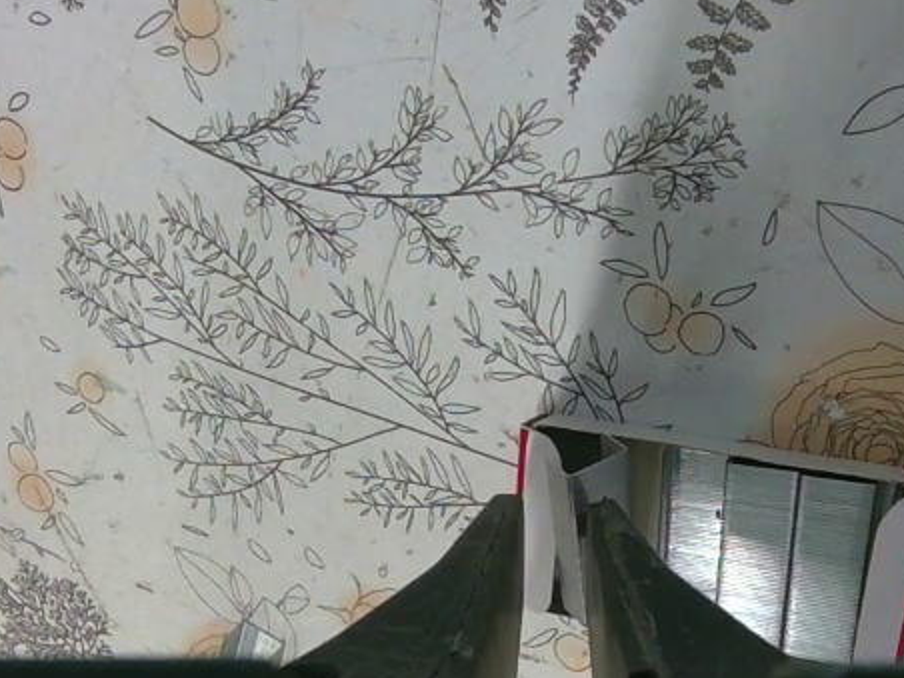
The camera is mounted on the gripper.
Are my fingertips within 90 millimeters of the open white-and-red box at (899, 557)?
yes
